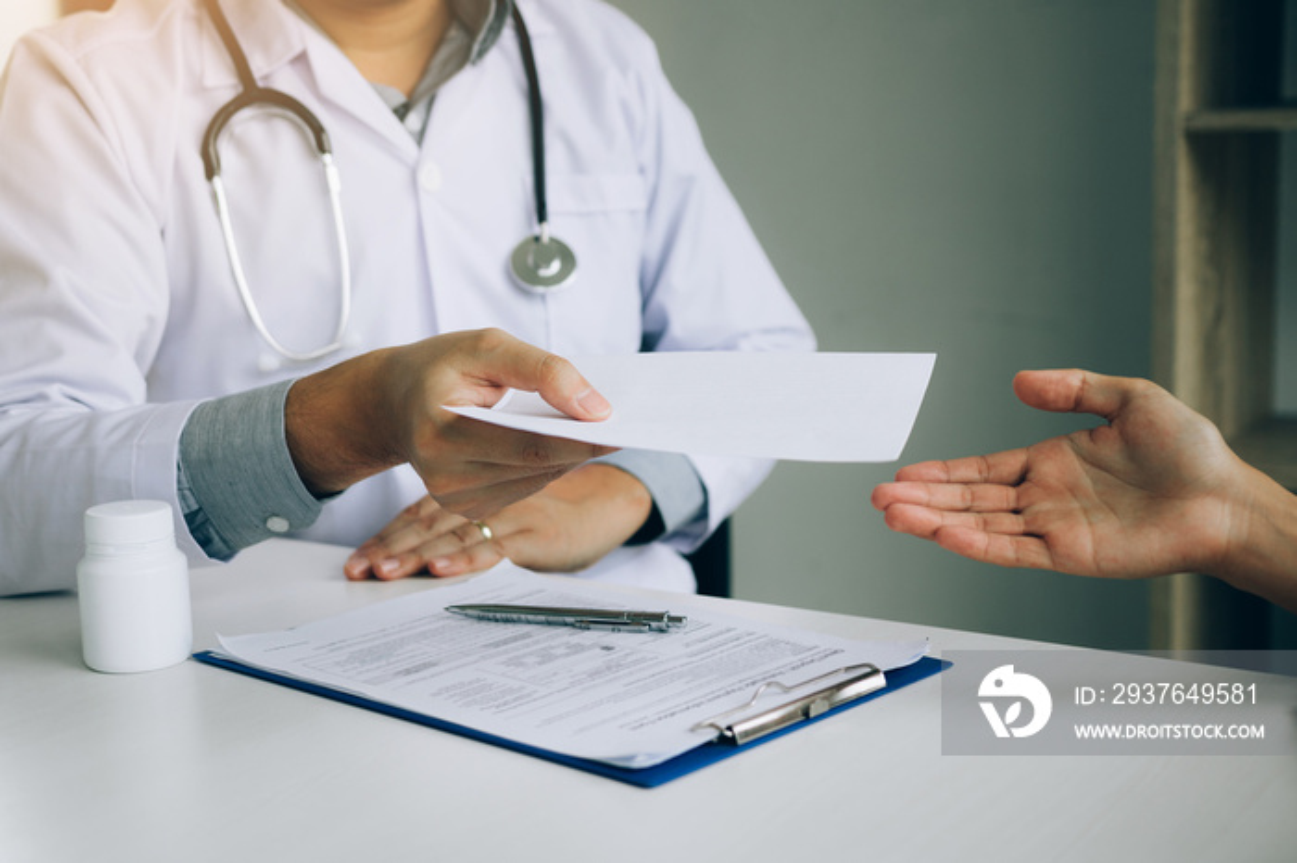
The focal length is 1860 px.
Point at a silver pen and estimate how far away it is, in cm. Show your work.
Position in the image: (575, 617)
Endpoints: (447, 610), (686, 623)
Span in pixels = √((686 - 447)² + (623 - 610)²) = 239 px
Actual span ≈ 13.2 cm
Distance from the camera = focal length × actual span / span in pixels = 1860 × 13.2 / 239 = 102.7 cm
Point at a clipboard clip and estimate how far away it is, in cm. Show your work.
Position in the image: (795, 706)
Endpoints: (695, 730), (881, 673)
Span in pixels = √((881 - 695)² + (730 - 673)²) = 195 px
Actual span ≈ 9.4 cm
Distance from the camera = focal length × actual span / span in pixels = 1860 × 9.4 / 195 = 89.7 cm
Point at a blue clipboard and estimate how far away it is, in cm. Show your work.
Position in the image: (595, 767)
Endpoints: (195, 656), (945, 667)
Span in pixels = √((945 - 195)² + (667 - 656)²) = 750 px
Actual span ≈ 34.7 cm
Distance from the camera = focal length × actual span / span in pixels = 1860 × 34.7 / 750 = 86.1 cm
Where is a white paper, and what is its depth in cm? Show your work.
Position in the image: (554, 665)
Endpoints: (221, 643), (916, 660)
Span in pixels = √((916 - 221)² + (660 - 643)²) = 695 px
Actual span ≈ 36.2 cm
Distance from the camera = focal length × actual span / span in pixels = 1860 × 36.2 / 695 = 96.9 cm
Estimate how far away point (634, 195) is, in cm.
148.6
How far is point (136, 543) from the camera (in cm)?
97.8
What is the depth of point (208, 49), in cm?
138.3
